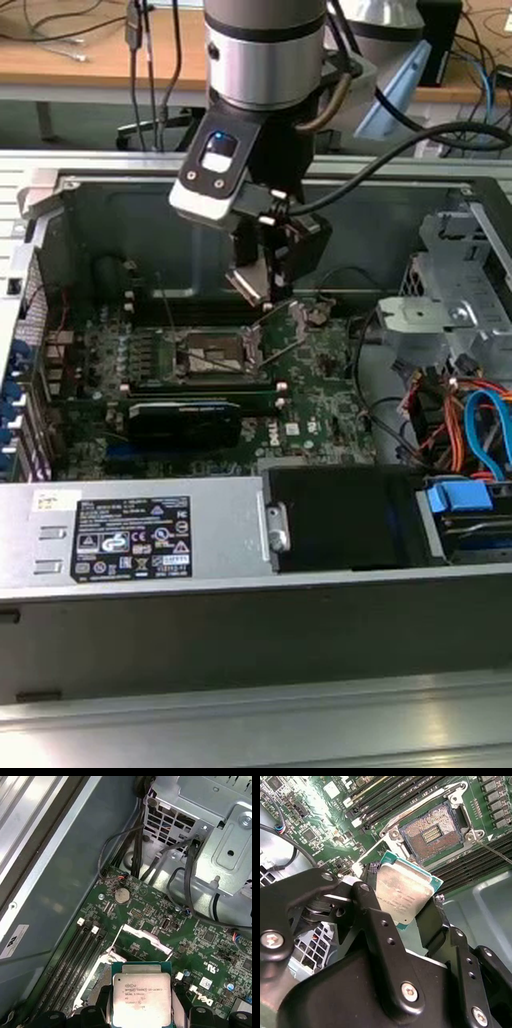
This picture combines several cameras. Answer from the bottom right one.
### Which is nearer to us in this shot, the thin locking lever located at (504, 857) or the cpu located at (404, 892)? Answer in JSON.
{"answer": "cpu"}

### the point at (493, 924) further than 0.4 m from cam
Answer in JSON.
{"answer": false}

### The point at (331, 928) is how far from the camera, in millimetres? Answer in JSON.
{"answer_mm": 342}

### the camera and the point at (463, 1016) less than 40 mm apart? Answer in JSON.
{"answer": false}

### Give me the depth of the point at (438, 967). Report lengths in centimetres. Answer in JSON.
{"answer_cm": 9.0}

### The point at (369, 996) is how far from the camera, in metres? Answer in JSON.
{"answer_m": 0.066}

